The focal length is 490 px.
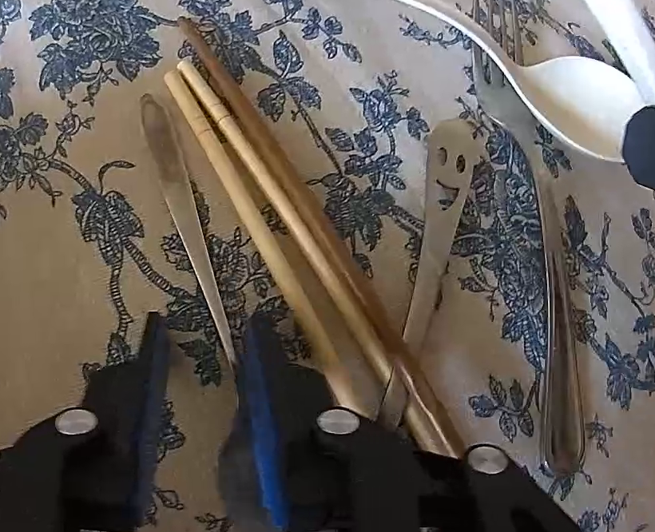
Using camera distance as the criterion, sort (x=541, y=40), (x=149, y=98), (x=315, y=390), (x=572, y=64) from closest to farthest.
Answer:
1. (x=315, y=390)
2. (x=149, y=98)
3. (x=572, y=64)
4. (x=541, y=40)

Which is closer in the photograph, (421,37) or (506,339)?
(506,339)

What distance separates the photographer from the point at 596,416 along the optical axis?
0.15 metres

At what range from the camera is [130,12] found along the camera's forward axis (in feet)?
0.51

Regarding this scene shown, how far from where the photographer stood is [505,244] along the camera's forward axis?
158 mm

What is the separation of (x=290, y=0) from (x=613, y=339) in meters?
0.18

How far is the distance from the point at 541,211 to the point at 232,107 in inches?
4.51

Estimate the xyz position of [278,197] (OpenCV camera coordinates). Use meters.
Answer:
(-0.014, -0.020, 0.143)

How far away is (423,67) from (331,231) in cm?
8.2

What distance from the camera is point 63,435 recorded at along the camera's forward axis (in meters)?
0.07

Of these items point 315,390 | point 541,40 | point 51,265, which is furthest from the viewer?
point 541,40

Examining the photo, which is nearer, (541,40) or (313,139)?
(313,139)

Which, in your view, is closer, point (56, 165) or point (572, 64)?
point (56, 165)

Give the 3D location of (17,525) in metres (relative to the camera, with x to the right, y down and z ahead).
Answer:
(-0.037, 0.036, 0.049)

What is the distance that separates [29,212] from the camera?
127 millimetres

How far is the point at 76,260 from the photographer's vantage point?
12.6 centimetres

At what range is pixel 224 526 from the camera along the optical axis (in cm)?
11.6

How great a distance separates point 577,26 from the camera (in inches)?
8.40

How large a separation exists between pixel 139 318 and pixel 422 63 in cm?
13.7

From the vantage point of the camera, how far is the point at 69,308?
0.12 meters

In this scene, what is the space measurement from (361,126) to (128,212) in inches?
3.19

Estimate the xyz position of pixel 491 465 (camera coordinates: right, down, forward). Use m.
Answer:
(0.029, 0.034, 0.076)
